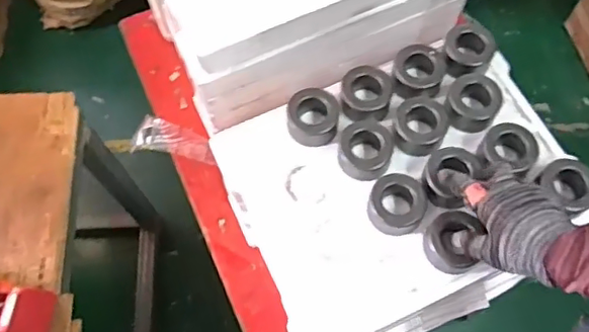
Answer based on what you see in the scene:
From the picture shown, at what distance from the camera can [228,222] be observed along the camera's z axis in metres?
0.813

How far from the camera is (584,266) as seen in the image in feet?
1.538

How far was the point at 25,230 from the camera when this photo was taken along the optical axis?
84.4 cm

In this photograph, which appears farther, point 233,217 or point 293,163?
point 233,217

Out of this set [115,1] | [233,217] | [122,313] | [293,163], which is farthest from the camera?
[115,1]

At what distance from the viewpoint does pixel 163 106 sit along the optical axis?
87.3 centimetres

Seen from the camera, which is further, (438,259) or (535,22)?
(535,22)

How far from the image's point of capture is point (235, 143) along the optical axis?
2.279ft

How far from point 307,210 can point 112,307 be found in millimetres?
874

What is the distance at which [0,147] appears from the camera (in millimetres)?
885

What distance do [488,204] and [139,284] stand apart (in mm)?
1054

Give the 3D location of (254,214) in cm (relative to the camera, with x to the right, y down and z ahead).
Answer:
(-4.7, 5.6, 67.3)

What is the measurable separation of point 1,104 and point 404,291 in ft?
2.250

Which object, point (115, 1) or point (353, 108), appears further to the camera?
point (115, 1)

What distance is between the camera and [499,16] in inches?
67.83

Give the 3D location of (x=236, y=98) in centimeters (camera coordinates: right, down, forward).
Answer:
(-7.3, -8.5, 72.9)

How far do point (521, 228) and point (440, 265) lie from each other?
0.121 m

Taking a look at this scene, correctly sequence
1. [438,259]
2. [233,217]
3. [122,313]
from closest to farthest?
[438,259]
[233,217]
[122,313]

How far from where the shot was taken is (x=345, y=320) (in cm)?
63.8

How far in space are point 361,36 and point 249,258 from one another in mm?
332

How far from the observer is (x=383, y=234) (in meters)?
0.636

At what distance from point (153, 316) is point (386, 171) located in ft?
2.986

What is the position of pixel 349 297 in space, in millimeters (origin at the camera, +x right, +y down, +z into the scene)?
(61, 144, 634)
